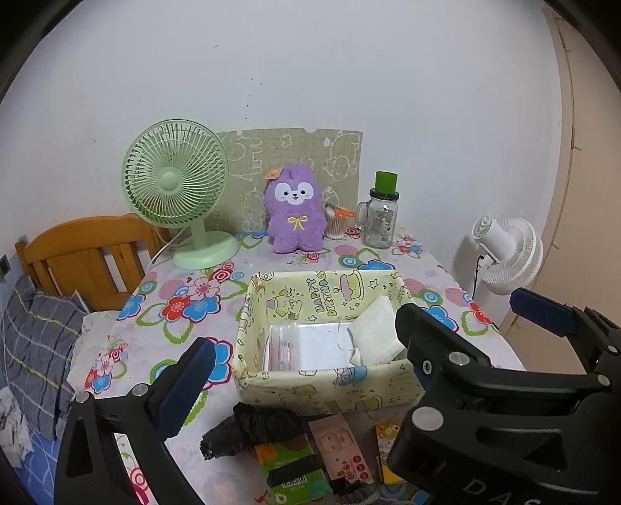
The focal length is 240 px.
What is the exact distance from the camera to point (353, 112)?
1.729ft

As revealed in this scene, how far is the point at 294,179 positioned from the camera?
0.557m

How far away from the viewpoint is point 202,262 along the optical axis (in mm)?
497

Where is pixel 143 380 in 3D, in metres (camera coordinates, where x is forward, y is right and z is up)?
(0.252, -0.242, -0.155)

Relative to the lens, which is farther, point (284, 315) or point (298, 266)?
point (298, 266)

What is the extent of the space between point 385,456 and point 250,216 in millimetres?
629

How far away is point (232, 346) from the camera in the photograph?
32.5 cm

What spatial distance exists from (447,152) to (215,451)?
2.893 ft

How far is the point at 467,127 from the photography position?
0.560 m

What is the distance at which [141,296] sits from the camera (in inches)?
15.86

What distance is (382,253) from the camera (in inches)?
22.47

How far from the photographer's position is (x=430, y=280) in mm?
475

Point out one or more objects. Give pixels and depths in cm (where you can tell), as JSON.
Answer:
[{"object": "yellow fabric bin", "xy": [322, 385], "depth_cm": 18.7}, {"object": "white folded cloth", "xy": [375, 330], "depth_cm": 28.2}, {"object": "clear plastic pouch", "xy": [285, 346]}]

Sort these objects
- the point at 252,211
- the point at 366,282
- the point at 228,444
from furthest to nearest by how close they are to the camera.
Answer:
the point at 252,211 → the point at 366,282 → the point at 228,444

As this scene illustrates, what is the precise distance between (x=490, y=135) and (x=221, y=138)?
0.890 m

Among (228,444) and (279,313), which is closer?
(228,444)

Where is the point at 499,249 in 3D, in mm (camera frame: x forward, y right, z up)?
(607, 614, 73)

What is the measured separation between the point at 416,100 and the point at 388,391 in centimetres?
72.0
